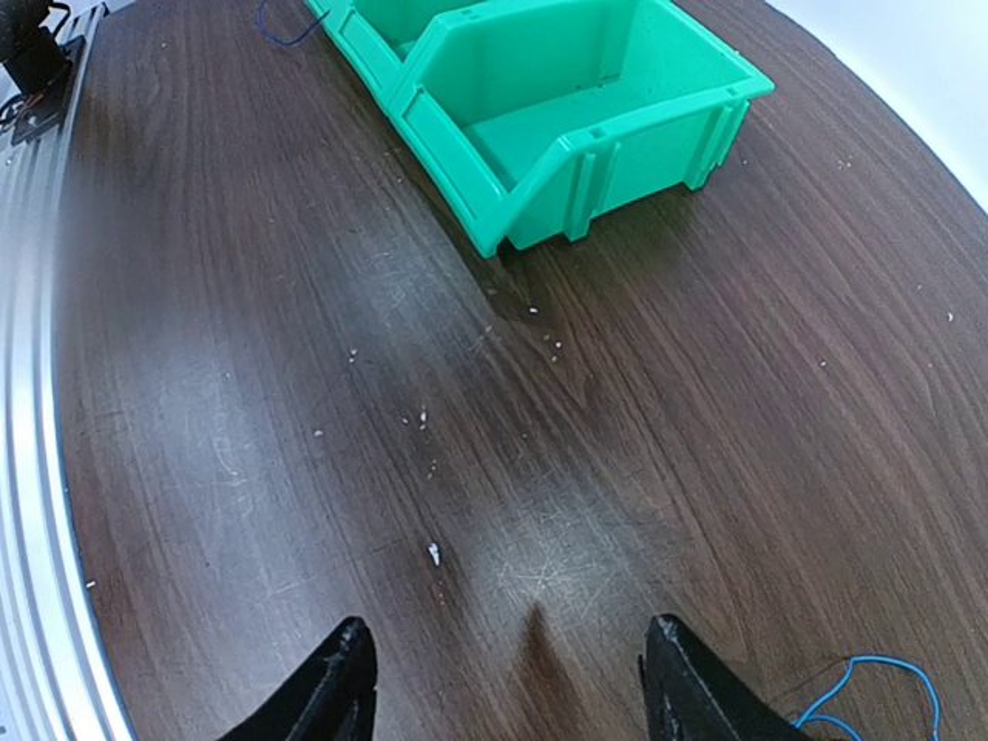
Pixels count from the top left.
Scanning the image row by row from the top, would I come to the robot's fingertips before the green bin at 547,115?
no
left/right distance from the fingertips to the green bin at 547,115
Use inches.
1.1 in right
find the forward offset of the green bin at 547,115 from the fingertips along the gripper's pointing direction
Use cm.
29.0 cm
